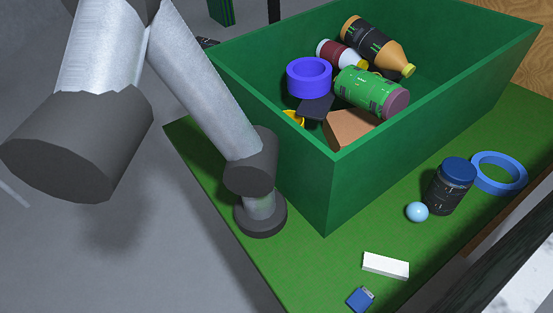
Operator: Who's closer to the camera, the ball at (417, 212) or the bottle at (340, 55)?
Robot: The ball
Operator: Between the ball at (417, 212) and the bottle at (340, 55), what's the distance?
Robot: 418 mm
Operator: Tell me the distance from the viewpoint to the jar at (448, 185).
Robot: 515 mm
